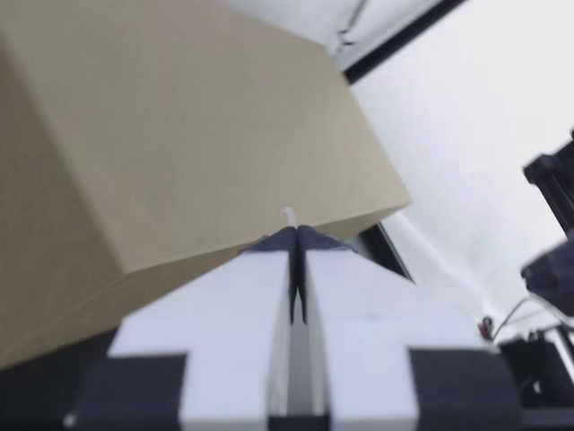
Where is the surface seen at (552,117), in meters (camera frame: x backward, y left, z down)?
(-0.761, -0.330, -0.127)

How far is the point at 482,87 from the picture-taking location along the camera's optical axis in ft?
2.480

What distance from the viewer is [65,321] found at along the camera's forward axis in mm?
240

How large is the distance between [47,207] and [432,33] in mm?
614

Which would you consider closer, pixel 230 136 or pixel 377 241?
pixel 230 136

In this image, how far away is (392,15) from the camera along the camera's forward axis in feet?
2.229

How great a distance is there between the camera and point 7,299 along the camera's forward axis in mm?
237

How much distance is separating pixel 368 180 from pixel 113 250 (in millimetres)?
299

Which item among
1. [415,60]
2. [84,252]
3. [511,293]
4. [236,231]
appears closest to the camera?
[84,252]

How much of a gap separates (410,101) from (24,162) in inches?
24.64

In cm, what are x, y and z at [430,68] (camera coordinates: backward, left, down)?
(-75.1, -16.5, -18.9)

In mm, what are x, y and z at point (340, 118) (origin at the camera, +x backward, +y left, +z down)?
(-499, -31, -82)

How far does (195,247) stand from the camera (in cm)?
24.9

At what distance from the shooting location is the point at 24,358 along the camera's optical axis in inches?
11.37

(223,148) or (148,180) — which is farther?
(223,148)

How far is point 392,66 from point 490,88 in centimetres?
13.2

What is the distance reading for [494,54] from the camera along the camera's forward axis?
0.731 m

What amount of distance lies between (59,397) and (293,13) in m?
0.412

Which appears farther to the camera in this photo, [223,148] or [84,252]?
[223,148]

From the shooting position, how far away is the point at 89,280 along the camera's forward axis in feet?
0.711

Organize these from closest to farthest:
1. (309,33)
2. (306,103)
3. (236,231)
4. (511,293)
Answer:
1. (236,231)
2. (306,103)
3. (309,33)
4. (511,293)

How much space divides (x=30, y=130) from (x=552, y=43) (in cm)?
67.3

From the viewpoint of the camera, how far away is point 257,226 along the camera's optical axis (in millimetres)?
300
